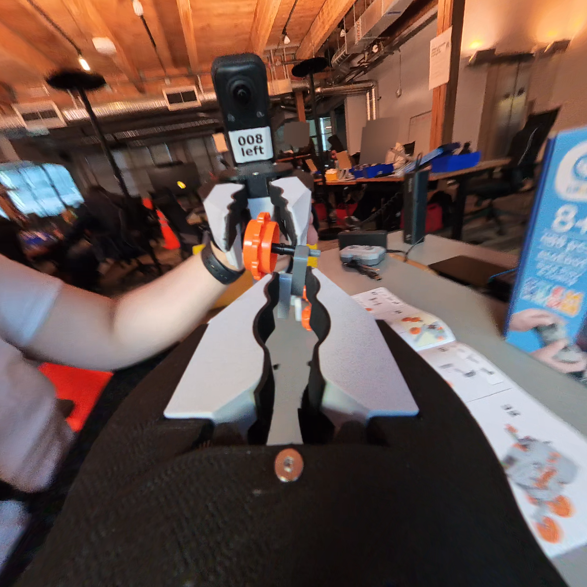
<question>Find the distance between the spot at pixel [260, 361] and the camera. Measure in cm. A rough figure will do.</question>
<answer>8 cm</answer>
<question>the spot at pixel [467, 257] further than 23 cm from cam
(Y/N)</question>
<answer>Y</answer>
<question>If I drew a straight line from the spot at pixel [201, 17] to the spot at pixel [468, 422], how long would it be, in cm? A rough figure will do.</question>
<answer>631 cm</answer>
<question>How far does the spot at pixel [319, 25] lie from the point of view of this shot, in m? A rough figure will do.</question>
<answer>4.67 m</answer>
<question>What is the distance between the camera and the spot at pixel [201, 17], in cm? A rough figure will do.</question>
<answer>408 cm</answer>
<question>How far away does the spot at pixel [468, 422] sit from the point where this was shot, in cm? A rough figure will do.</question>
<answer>6 cm</answer>
